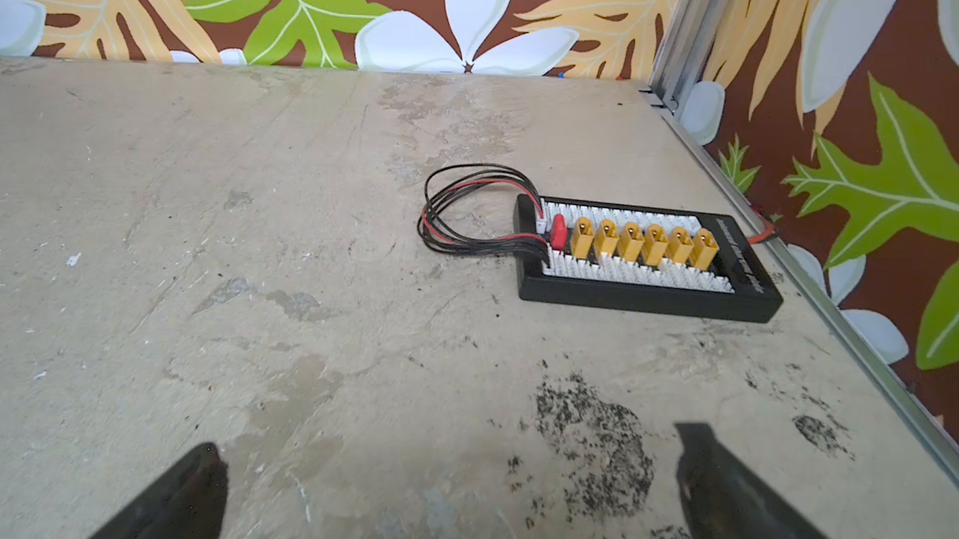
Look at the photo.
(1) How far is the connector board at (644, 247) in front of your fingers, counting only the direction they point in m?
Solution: 0.170m
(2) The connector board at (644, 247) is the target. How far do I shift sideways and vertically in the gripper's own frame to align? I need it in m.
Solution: 0.111m right, 0.055m down
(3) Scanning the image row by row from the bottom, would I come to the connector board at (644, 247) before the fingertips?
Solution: no
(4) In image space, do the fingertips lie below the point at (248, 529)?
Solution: no
